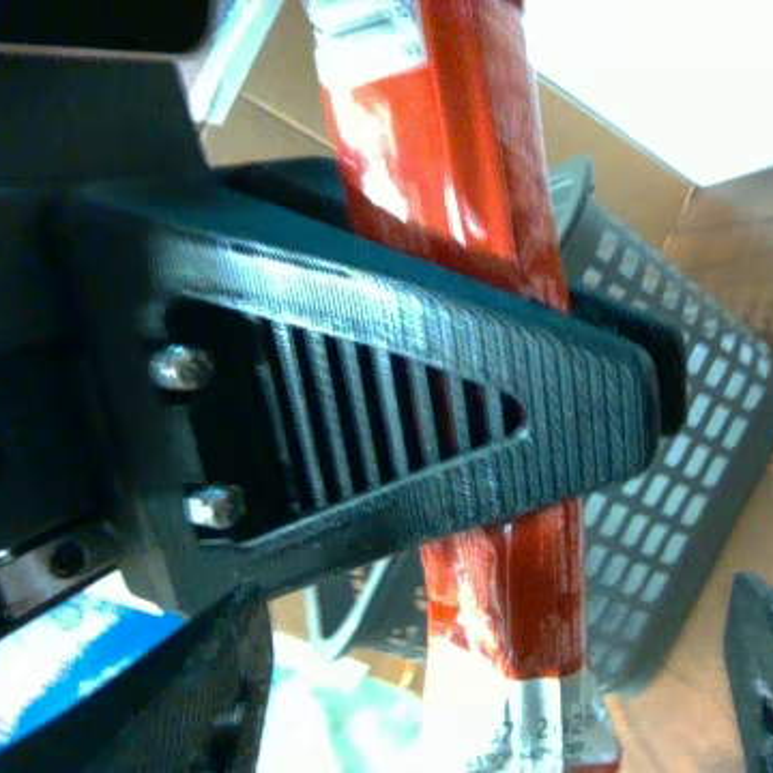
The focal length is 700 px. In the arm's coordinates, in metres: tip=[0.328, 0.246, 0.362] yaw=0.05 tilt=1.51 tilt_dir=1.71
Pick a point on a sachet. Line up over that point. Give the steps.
Sachet: pixel (505, 585)
Where the gripper would land: (532, 659)
Offset right in the picture ~ 0.004 m
Offset up in the picture ~ 0.006 m
Picture right, in the arm's axes = (cos(yaw), sin(yaw)) = (cos(0.05), sin(0.05)) = (0.999, 0.050)
Picture up, in the arm's axes = (-sin(yaw), cos(yaw)) = (-0.050, 0.999)
Move = offset right * picture right + offset up * picture up = 0.004 * (0.999, 0.050) + 0.006 * (-0.050, 0.999) = (0.004, 0.006) m
Target = tip + move = (0.328, 0.246) + (0.004, 0.006) = (0.332, 0.252) m
Length of the move = sqrt(0.004**2 + 0.006**2) = 0.007 m
Already lined up (within 0.02 m)? 0.007 < 0.02, so yes
